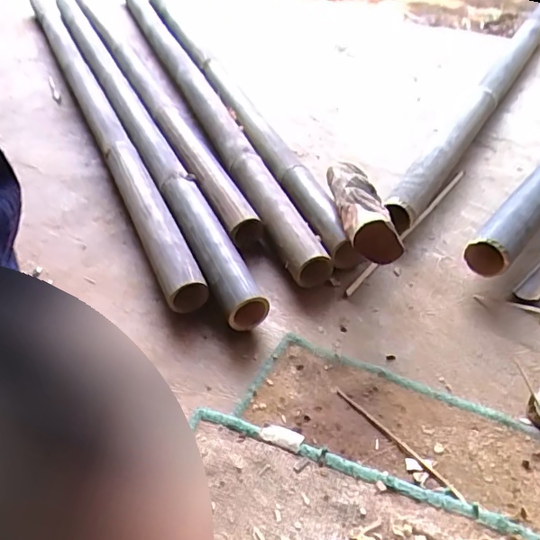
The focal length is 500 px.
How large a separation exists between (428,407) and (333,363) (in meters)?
0.12

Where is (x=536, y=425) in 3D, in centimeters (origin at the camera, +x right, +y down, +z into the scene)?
(30.0, 17.6, 57.0)

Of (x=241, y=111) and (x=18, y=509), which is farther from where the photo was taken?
(x=241, y=111)

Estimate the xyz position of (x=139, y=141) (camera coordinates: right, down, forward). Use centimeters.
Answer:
(-25.6, -25.0, 98.4)

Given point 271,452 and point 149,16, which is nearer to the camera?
point 271,452

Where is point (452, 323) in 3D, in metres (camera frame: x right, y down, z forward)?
(0.246, 0.072, 0.683)

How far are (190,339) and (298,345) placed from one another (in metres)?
0.15

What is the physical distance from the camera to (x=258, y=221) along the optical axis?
0.79 m

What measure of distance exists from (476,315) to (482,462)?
8.42 inches

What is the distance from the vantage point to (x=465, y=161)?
3.065ft

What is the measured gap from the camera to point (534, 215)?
72.0 centimetres

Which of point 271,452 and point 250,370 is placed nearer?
point 271,452

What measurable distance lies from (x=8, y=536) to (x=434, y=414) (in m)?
0.49

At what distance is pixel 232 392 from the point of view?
2.052ft

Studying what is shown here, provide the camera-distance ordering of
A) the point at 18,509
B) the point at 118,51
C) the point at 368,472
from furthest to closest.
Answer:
the point at 118,51 → the point at 368,472 → the point at 18,509

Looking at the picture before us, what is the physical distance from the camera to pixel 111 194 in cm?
92.2

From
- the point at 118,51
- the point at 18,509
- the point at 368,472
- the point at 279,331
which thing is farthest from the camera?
the point at 118,51

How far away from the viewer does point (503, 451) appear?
55.1 cm

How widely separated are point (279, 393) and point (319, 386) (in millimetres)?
51

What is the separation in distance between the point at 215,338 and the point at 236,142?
40.9 cm

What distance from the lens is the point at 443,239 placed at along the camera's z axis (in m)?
0.81

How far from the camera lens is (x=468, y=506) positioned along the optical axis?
0.51m

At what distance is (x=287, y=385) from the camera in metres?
0.62
